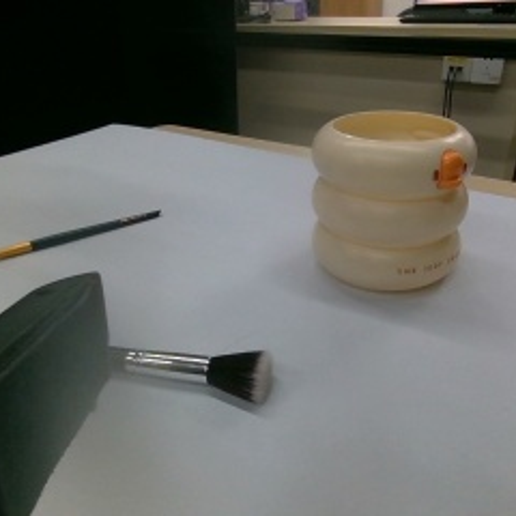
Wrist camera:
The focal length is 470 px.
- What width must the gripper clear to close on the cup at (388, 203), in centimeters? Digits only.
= 9.7
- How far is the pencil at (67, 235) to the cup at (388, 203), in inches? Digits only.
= 10.3
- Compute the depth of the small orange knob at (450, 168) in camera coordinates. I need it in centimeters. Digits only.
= 26.0
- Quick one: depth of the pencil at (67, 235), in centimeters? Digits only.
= 37.9
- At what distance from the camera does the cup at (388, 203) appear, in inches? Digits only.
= 10.8
